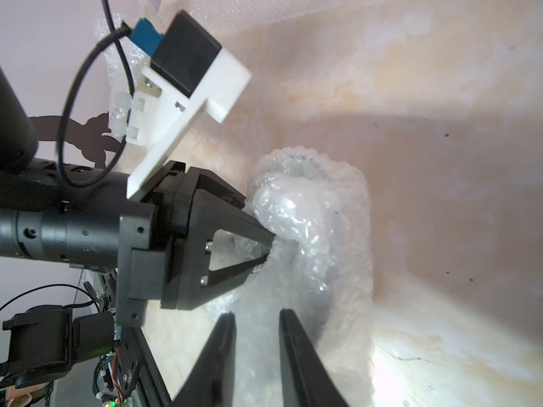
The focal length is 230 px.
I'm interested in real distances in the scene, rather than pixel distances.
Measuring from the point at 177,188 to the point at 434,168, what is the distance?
0.159m

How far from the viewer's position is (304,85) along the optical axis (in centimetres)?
21.9

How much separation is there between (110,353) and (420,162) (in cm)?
49.6

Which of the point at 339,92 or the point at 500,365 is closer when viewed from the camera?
the point at 500,365

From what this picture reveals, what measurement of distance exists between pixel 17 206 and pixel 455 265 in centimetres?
23.8

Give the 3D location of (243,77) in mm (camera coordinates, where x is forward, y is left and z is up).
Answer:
(121, 15, 63)

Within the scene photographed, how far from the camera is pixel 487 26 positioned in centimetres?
14.1

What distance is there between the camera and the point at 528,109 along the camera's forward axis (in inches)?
5.01

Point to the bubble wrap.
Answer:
(327, 218)

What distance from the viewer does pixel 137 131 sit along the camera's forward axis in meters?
0.126

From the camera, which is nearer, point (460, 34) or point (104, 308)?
point (460, 34)

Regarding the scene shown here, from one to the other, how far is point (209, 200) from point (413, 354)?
0.487 feet

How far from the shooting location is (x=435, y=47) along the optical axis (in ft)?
0.512

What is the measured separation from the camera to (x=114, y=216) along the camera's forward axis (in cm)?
12.5

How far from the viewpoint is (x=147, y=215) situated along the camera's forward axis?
0.105m

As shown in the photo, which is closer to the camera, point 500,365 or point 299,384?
point 299,384

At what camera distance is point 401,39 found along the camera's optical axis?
0.170 meters

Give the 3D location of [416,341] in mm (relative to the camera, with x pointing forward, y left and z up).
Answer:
(144, -86, -77)
